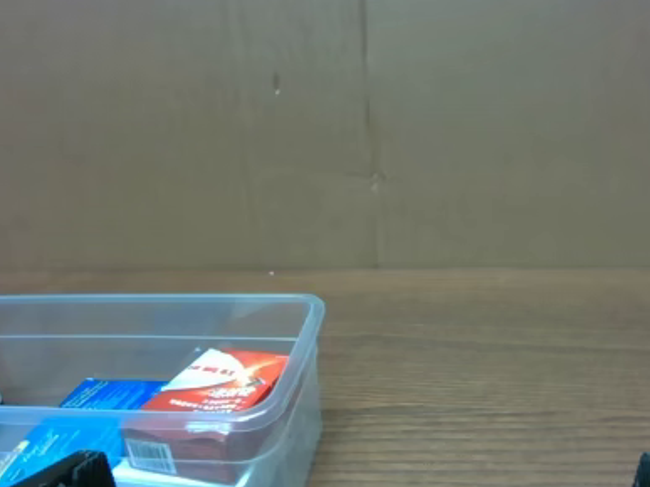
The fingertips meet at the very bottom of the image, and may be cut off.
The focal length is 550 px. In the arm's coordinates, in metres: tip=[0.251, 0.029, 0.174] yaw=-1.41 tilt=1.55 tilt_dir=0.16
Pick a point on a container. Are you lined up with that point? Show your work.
Container: at (57, 340)
Where the gripper would land if lowered vertically: below the image
Offset right in the image ≈ -0.251 m
Offset up in the image ≈ 0.288 m
Image right, in the arm's axes = (cos(yaw), sin(yaw)) = (cos(-1.41), sin(-1.41)) = (0.160, -0.987)
Image up, in the arm's axes = (-sin(yaw), cos(yaw)) = (0.987, 0.160)
Move = offset right × image right + offset up × image up = -0.251 × (0.160, -0.987) + 0.288 × (0.987, 0.160) = (0.244, 0.294) m
Target = tip + move = (0.251, 0.029) + (0.244, 0.294) = (0.495, 0.323) m
Distance to move = √(0.244² + 0.294²) = 0.382 m
Lined up (within 0.02 m)? 0.382 ≥ 0.02, so no
